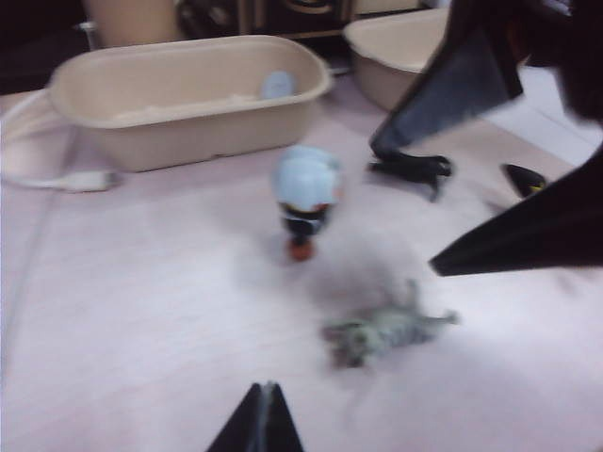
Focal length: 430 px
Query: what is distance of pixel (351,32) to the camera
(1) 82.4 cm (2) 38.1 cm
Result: 2
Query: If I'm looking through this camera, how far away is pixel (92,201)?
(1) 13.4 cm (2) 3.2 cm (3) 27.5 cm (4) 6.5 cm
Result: 3
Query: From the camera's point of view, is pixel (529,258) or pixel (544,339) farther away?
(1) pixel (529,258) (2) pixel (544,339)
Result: 2
